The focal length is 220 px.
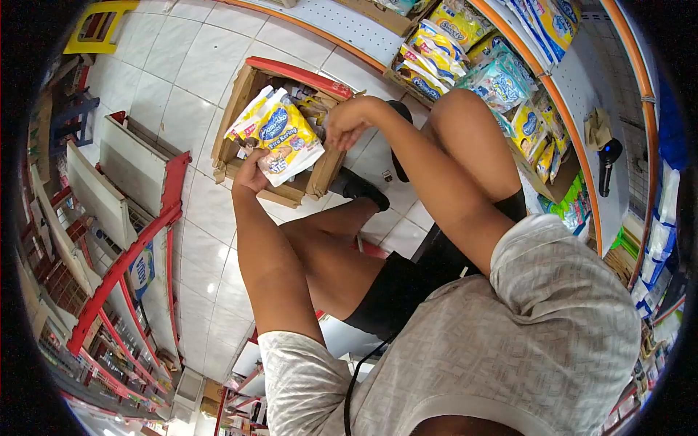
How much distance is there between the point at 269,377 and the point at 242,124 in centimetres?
47.4

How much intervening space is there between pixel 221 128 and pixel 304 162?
0.23 meters

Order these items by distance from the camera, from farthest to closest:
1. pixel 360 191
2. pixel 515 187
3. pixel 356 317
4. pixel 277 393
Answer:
pixel 360 191
pixel 356 317
pixel 515 187
pixel 277 393

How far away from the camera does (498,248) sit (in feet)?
0.68

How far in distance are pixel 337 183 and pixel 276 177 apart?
35.8 cm

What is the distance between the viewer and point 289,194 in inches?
21.78

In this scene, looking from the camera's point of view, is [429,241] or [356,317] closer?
[356,317]

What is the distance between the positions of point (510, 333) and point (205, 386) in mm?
3937

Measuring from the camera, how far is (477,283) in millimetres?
244

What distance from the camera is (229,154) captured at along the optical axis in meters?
0.50

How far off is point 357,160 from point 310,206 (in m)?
0.27

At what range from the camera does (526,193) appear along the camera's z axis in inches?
27.43

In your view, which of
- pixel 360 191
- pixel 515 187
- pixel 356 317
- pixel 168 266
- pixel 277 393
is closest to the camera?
pixel 277 393

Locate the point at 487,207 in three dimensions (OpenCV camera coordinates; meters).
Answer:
(0.191, -0.017, 0.279)

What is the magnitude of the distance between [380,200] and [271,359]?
628 mm

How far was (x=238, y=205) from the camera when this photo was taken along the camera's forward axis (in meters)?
0.41

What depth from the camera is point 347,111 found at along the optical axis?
349mm

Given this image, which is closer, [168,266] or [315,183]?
[315,183]

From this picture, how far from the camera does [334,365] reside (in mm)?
247

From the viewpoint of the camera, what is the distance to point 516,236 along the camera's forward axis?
0.19 meters

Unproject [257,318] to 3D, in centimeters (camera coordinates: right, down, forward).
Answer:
(-12.7, 13.1, 25.4)

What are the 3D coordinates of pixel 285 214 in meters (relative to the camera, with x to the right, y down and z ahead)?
(-0.284, -0.018, 0.894)

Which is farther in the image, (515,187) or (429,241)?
(429,241)
